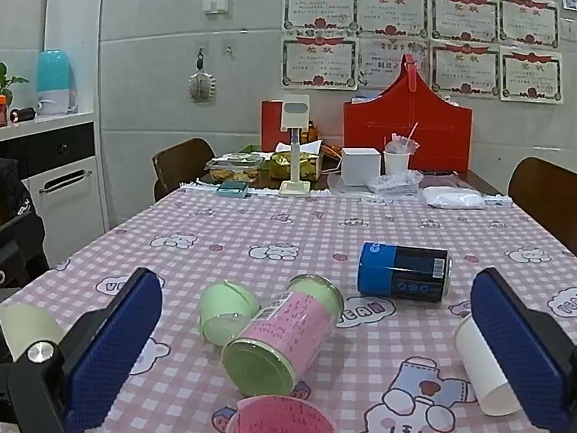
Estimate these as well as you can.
The object referred to as the blue can near (402,272) is roughly 11.2 centimetres long.
The pink-and-green can near (281,340) and the blue can near (402,272) sit about 20.3 centimetres from each other.
Of the pink-and-green can near (281,340) and the blue can near (402,272), the lower depth value goes to the pink-and-green can.
By my estimate, the white paper cup is 26.8 centimetres from the camera.
